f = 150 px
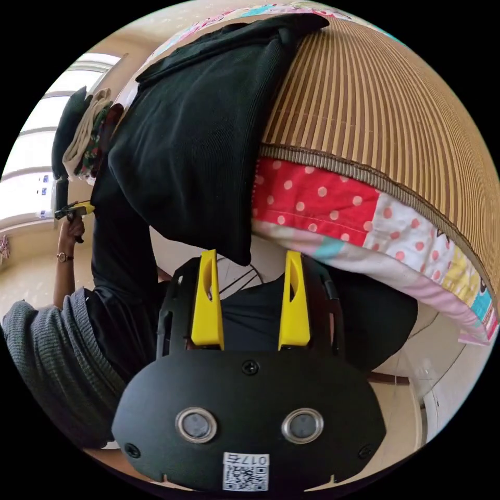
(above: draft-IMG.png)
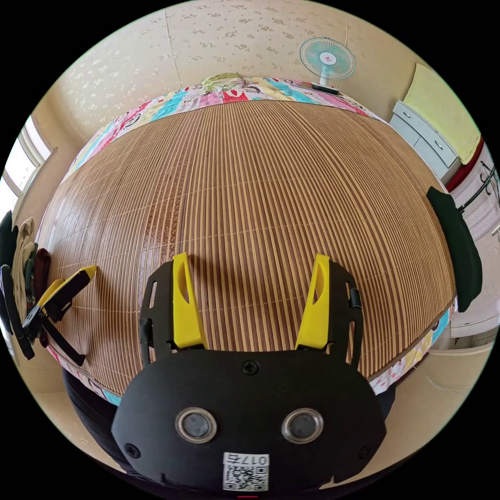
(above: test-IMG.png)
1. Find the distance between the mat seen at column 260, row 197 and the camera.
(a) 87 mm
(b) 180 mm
b
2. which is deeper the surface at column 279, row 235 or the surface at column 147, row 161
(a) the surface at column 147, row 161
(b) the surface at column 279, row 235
a
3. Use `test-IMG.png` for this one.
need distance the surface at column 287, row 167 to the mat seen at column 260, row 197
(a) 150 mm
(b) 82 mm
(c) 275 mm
b
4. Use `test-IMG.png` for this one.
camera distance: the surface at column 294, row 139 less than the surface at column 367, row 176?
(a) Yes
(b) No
b
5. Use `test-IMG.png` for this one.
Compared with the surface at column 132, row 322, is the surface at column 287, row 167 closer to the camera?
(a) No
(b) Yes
a
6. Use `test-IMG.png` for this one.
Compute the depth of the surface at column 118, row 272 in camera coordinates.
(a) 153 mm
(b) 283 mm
a
